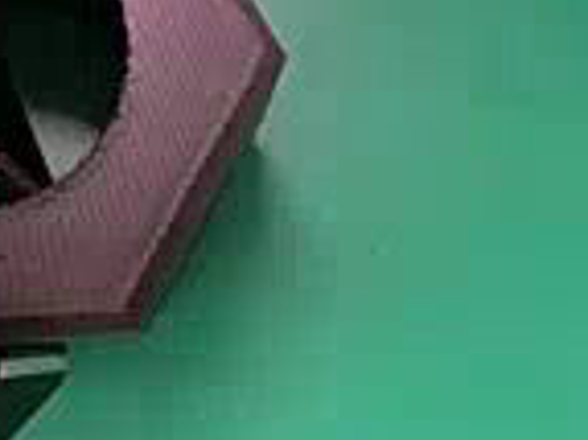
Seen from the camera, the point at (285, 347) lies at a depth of 8 inches.
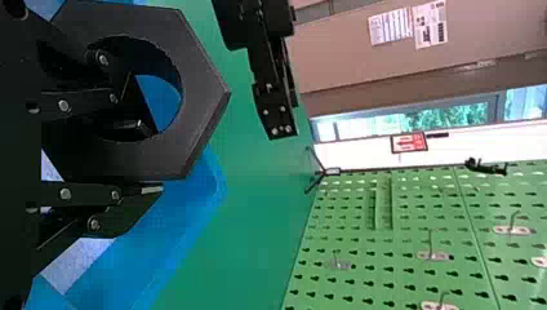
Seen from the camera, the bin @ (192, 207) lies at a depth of 14 inches.
